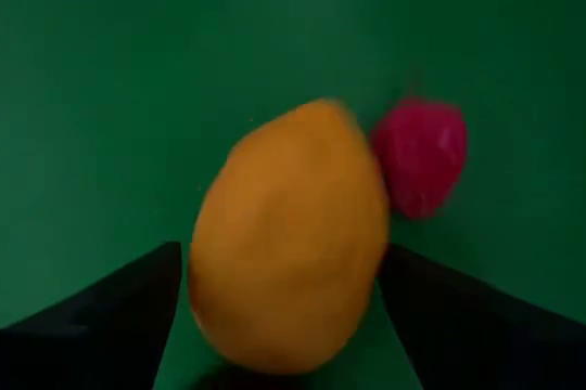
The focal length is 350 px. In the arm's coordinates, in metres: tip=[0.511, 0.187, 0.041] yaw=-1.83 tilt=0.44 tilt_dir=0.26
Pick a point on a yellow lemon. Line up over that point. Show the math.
Yellow lemon: pixel (288, 238)
Where the gripper would land: (287, 259)
Offset right in the image ≈ 0.004 m
Offset up in the image ≈ 0.008 m
Image right, in the arm's axes = (cos(yaw), sin(yaw)) = (cos(-1.83), sin(-1.83)) = (-0.256, -0.967)
Image up, in the arm's axes = (-sin(yaw), cos(yaw)) = (0.967, -0.256)
Move = offset right × image right + offset up × image up = 0.004 × (-0.256, -0.967) + 0.008 × (0.967, -0.256) = (0.007, -0.006) m
New position = tip + move = (0.511, 0.187) + (0.007, -0.006) = (0.518, 0.181) m
Distance to move = √(0.007² + (-0.006)²) = 0.009 m
Already lined up (within 0.02 m)? 0.009 < 0.02, so yes
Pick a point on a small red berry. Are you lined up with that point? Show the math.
Small red berry: pixel (421, 154)
Where the gripper would land: (287, 259)
Offset right in the image ≈ 0.040 m
Offset up in the image ≈ 0.032 m
Image right, in the arm's axes = (cos(yaw), sin(yaw)) = (cos(-1.83), sin(-1.83)) = (-0.256, -0.967)
Image up, in the arm's axes = (-sin(yaw), cos(yaw)) = (0.967, -0.256)
Move = offset right × image right + offset up × image up = 0.040 × (-0.256, -0.967) + 0.032 × (0.967, -0.256) = (0.021, -0.047) m
New position = tip + move = (0.511, 0.187) + (0.021, -0.047) = (0.532, 0.140) m
Distance to move = √(0.021² + (-0.047)²) = 0.051 m
Lined up (within 0.02 m)? 0.051 ≥ 0.02, so no
